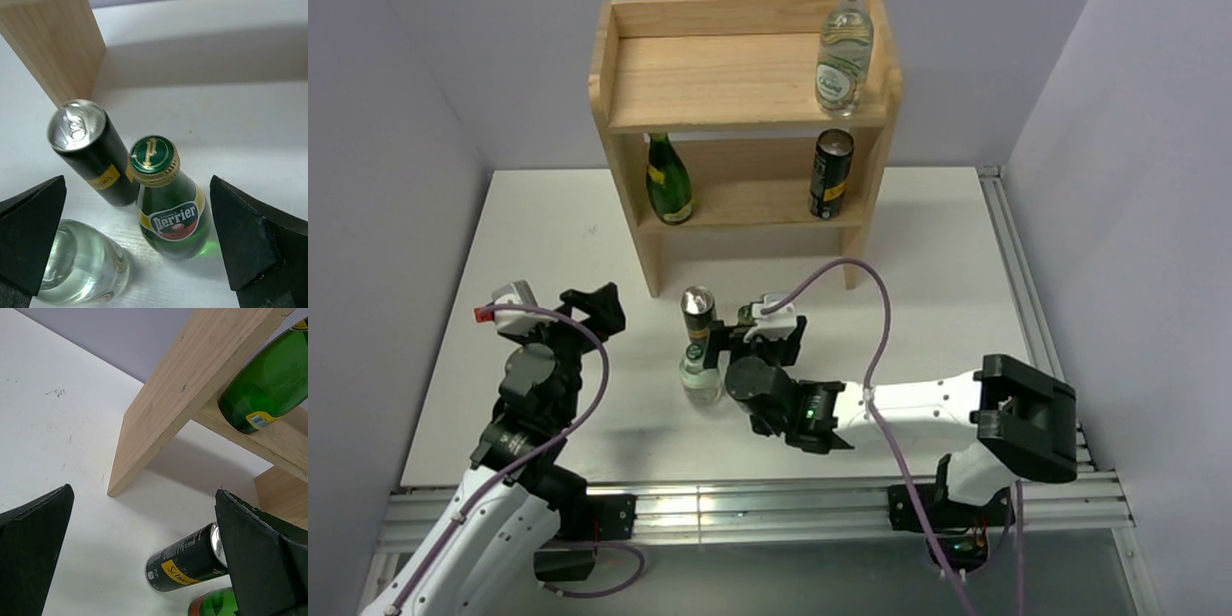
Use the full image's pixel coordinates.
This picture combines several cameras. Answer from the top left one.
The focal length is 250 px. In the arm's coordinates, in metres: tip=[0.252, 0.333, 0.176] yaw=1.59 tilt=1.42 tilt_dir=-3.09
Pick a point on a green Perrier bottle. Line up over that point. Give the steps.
Green Perrier bottle: at (169, 199)
Going straight down, the gripper lands at: (136, 183)
Error right in the picture ≈ 0.016 m
Error up in the picture ≈ -0.003 m
Picture right, in the arm's axes = (cos(yaw), sin(yaw)) = (cos(1.59), sin(1.59)) = (-0.019, 1.000)
Picture up, in the arm's axes = (-sin(yaw), cos(yaw)) = (-1.000, -0.019)
Move = error right × picture right + error up × picture up = 0.016 × (-0.019, 1.000) + (-0.003) × (-1.000, -0.019) = (0.003, 0.016) m
Target = tip + move = (0.252, 0.333) + (0.003, 0.016) = (0.255, 0.349) m
Length of the move = √(0.003² + 0.016²) = 0.016 m
Lined up before moving (within 0.02 m)? 0.016 < 0.02, so yes
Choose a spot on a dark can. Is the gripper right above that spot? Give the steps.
Dark can: at (92, 154)
Going straight down, the gripper lands at: (136, 183)
Error right in the picture ≈ -0.049 m
Error up in the picture ≈ 0.047 m
Picture right, in the arm's axes = (cos(yaw), sin(yaw)) = (cos(1.59), sin(1.59)) = (-0.019, 1.000)
Picture up, in the arm's axes = (-sin(yaw), cos(yaw)) = (-1.000, -0.019)
Move = error right × picture right + error up × picture up = -0.049 × (-0.019, 1.000) + 0.047 × (-1.000, -0.019) = (-0.046, -0.050) m
Target = tip + move = (0.252, 0.333) + (-0.046, -0.050) = (0.206, 0.283) m
Length of the move = √((-0.046)² + (-0.050)²) = 0.068 m
Lined up (within 0.02 m)? 0.068 ≥ 0.02, so no
